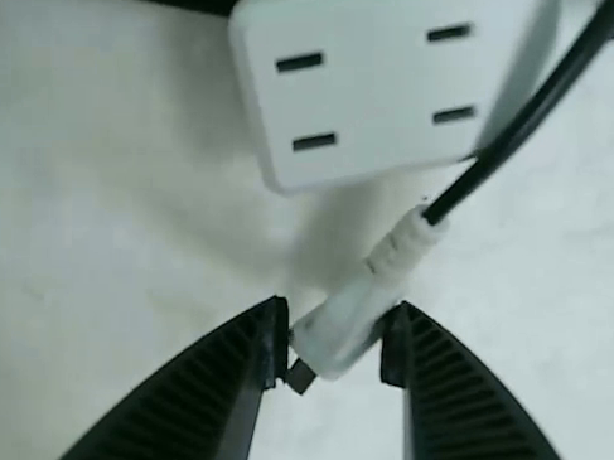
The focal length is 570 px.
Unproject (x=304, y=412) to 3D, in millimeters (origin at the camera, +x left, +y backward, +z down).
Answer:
(1, -151, 49)

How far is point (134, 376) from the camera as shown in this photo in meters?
0.148

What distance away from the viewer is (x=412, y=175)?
0.118m

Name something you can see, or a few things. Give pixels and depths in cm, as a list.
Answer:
- outlet block (396, 66): 8.9 cm
- white plug (354, 309): 12.0 cm

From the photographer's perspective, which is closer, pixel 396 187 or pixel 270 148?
pixel 270 148

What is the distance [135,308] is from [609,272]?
0.111 meters

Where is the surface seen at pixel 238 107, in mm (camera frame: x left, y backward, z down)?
(13, -114, -24)

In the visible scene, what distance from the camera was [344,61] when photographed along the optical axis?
8.8 centimetres

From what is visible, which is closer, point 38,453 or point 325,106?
point 325,106

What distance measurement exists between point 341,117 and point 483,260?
54 millimetres

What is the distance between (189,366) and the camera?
4.18 inches

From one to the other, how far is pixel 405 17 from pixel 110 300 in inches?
3.69

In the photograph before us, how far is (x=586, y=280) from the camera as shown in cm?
12.8

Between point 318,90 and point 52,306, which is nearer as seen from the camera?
point 318,90

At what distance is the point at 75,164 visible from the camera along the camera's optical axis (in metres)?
0.121

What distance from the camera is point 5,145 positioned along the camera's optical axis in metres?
0.120

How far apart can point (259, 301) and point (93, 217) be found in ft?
0.135

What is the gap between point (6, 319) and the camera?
0.141m
